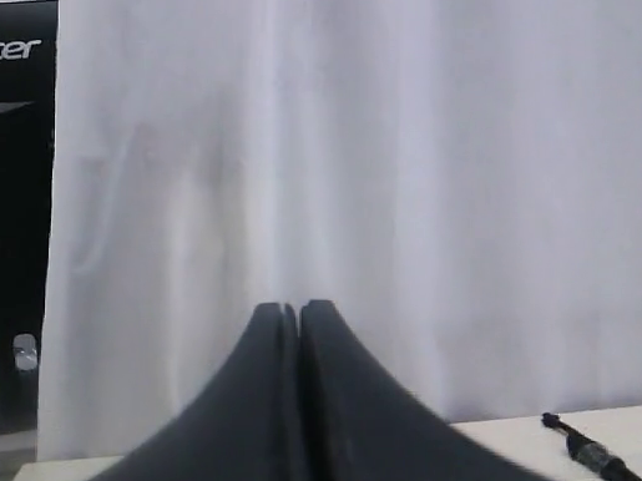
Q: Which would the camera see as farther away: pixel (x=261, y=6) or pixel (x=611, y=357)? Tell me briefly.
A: Looks like pixel (x=611, y=357).
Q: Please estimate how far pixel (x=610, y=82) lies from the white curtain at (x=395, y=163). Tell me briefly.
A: They're about 10.3 inches apart.
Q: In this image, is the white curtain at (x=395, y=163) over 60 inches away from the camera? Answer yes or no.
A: no
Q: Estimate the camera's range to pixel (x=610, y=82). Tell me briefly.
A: Looks like 27.9 inches.
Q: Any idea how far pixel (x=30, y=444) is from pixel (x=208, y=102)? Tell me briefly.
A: Approximately 18.3 inches.
